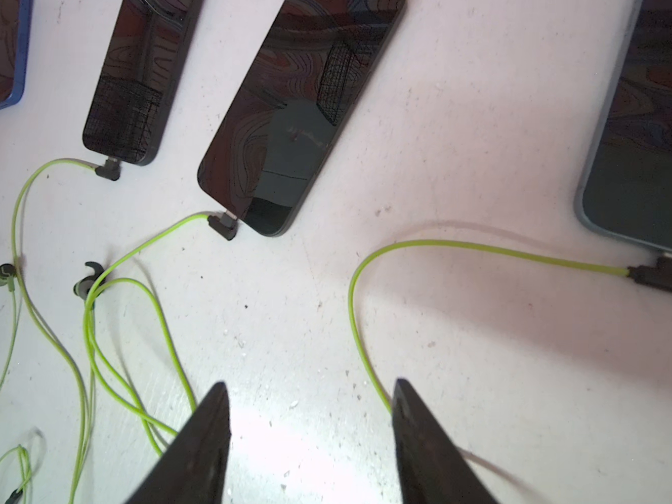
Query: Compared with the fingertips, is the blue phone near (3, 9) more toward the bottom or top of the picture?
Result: top
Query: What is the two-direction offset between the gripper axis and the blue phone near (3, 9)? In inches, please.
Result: left: 12 inches; up: 4 inches
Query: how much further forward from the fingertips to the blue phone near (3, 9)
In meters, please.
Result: 0.30 meters
